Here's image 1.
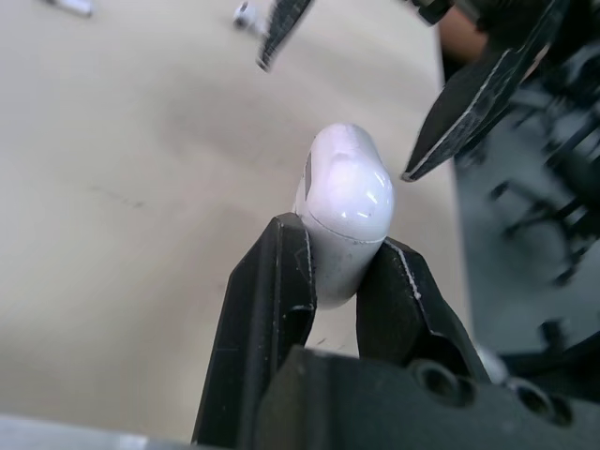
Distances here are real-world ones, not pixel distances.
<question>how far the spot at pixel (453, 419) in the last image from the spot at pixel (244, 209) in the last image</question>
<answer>The distance is about 126 mm.</answer>
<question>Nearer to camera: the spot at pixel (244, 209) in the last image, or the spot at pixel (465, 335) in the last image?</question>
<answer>The spot at pixel (465, 335) in the last image sits closer.</answer>
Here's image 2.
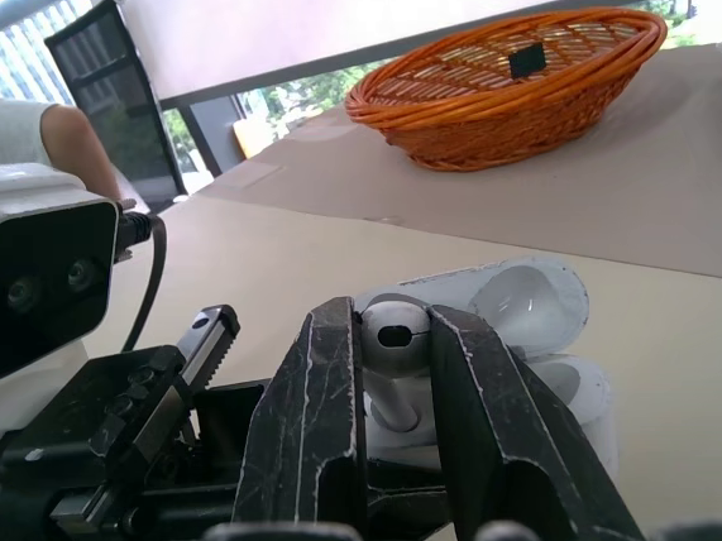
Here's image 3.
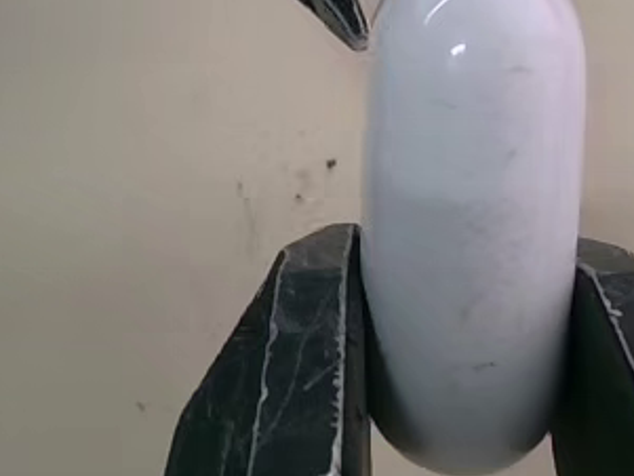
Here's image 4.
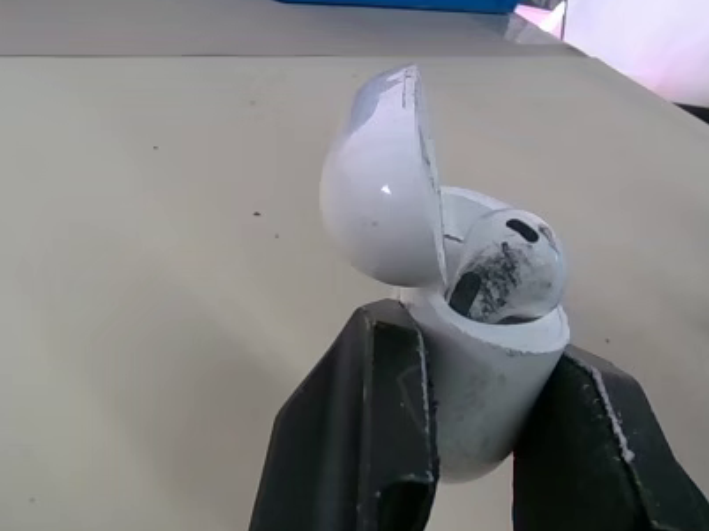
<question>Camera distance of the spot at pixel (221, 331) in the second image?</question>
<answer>The spot at pixel (221, 331) in the second image sits about 160 mm away.</answer>
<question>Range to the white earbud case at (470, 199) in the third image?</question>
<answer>71 mm.</answer>
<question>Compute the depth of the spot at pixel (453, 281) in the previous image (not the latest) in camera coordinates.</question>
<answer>72 mm from the camera.</answer>
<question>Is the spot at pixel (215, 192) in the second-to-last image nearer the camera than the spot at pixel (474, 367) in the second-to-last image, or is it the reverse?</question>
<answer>That's the spot at pixel (474, 367) in the second-to-last image.</answer>
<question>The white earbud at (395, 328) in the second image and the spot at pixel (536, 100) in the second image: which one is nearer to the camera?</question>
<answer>It's the white earbud at (395, 328) in the second image.</answer>
